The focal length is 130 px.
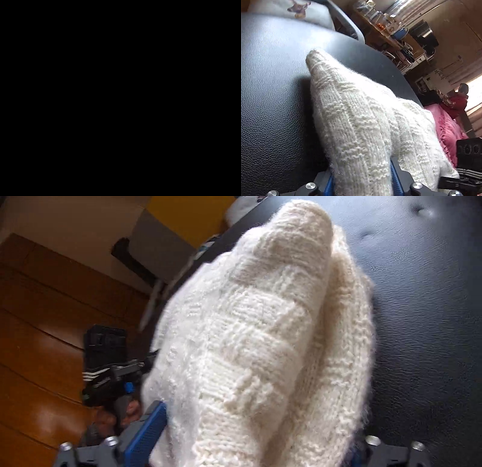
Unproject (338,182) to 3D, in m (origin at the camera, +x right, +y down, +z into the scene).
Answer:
(-0.017, 0.059, 0.080)

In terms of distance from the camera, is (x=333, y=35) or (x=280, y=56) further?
(x=333, y=35)

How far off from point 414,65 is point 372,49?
2024 mm

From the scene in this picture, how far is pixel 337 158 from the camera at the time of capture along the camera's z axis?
0.286 ft

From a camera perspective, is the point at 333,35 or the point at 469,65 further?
the point at 469,65

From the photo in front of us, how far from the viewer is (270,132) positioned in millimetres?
106

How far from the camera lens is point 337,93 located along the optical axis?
11.5 cm

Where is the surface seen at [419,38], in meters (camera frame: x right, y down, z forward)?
(1.127, -1.222, 2.278)

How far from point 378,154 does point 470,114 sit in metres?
3.381

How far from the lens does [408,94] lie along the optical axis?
0.530 meters

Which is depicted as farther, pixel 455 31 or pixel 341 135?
pixel 455 31

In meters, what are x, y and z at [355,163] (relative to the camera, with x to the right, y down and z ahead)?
(-0.004, 0.045, 0.083)

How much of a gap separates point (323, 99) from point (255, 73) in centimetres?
10.7

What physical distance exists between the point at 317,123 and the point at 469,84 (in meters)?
3.271

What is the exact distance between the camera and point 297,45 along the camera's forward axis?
0.210 meters

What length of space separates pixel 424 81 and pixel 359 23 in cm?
204.8

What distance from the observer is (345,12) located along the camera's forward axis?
116.4 centimetres

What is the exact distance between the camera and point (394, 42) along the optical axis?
1366mm

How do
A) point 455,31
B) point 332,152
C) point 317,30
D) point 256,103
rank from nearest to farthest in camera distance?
point 332,152 → point 256,103 → point 317,30 → point 455,31

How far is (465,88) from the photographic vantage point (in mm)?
1915

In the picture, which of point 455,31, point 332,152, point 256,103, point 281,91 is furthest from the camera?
point 455,31

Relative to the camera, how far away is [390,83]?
43.3 cm

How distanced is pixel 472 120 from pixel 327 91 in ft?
11.333
